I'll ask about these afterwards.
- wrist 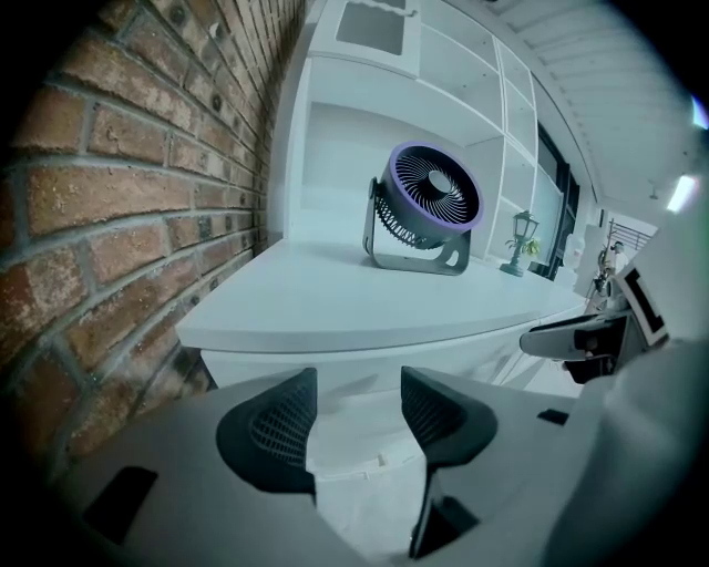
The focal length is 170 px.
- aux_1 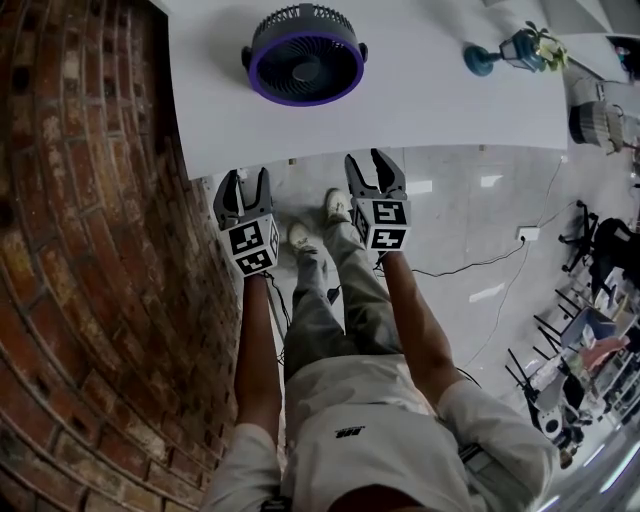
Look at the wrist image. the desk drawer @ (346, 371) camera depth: 10.9 cm
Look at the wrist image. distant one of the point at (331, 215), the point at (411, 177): the point at (331, 215)
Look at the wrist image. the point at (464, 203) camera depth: 21.1 cm
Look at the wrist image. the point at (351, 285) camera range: 15.9 cm
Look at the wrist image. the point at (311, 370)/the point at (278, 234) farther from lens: the point at (278, 234)
